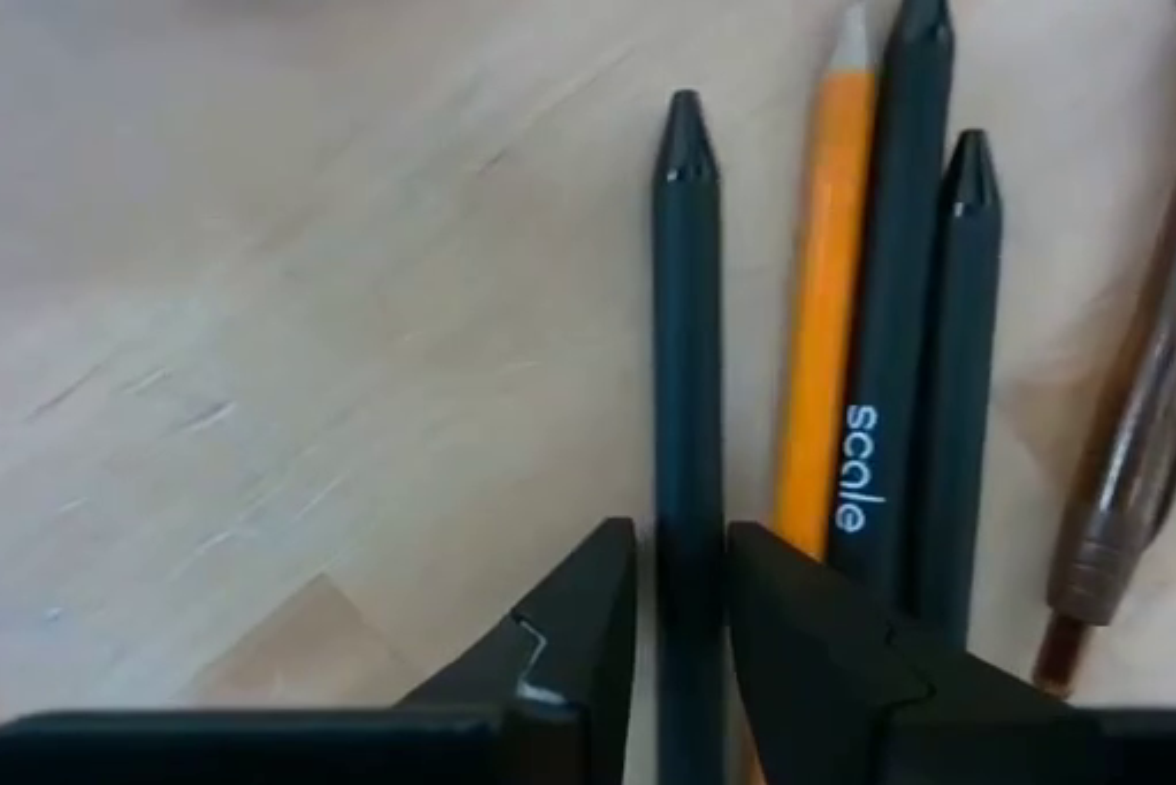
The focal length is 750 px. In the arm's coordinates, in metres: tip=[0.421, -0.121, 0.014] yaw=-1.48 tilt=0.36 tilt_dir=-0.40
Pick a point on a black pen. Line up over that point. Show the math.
Black pen: pixel (682, 415)
Going straight down, the gripper lands at: (682, 553)
Offset right in the picture ≈ -0.001 m
Offset up in the picture ≈ 0.021 m
Picture right, in the arm's axes = (cos(yaw), sin(yaw)) = (cos(-1.48), sin(-1.48)) = (0.091, -0.996)
Picture up, in the arm's axes = (-sin(yaw), cos(yaw)) = (0.996, 0.091)
Move = offset right · picture right + offset up · picture up = -0.001 · (0.091, -0.996) + 0.021 · (0.996, 0.091) = (0.021, 0.003) m
Goal = tip + move = (0.421, -0.121) + (0.021, 0.003) = (0.442, -0.118) m
Length of the move = √(0.021² + 0.003²) = 0.021 m
Lined up before moving (within 0.02 m)? 0.021 ≥ 0.02, so no
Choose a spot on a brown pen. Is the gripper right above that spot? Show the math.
Brown pen: pixel (1172, 346)
Going straight down, the gripper lands at: (682, 553)
Offset right in the picture ≈ 0.073 m
Offset up in the picture ≈ 0.031 m
Picture right, in the arm's axes = (cos(yaw), sin(yaw)) = (cos(-1.48), sin(-1.48)) = (0.091, -0.996)
Picture up, in the arm's axes = (-sin(yaw), cos(yaw)) = (0.996, 0.091)
Move = offset right · picture right + offset up · picture up = 0.073 · (0.091, -0.996) + 0.031 · (0.996, 0.091) = (0.038, -0.070) m
Goal = tip + move = (0.421, -0.121) + (0.038, -0.070) = (0.459, -0.191) m
Length of the move = √(0.038² + (-0.070)²) = 0.080 m
Lined up (within 0.02 m)? 0.080 ≥ 0.02, so no
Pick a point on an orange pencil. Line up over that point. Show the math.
Orange pencil: pixel (820, 323)
Going straight down, the gripper lands at: (682, 553)
Offset right in the picture ≈ 0.019 m
Offset up in the picture ≈ 0.033 m
Picture right, in the arm's axes = (cos(yaw), sin(yaw)) = (cos(-1.48), sin(-1.48)) = (0.091, -0.996)
Picture up, in the arm's axes = (-sin(yaw), cos(yaw)) = (0.996, 0.091)
Move = offset right · picture right + offset up · picture up = 0.019 · (0.091, -0.996) + 0.033 · (0.996, 0.091) = (0.035, -0.016) m
Goal = tip + move = (0.421, -0.121) + (0.035, -0.016) = (0.456, -0.137) m
Length of the move = √(0.035² + (-0.016)²) = 0.038 m
Lined up before moving (within 0.02 m)? 0.038 ≥ 0.02, so no
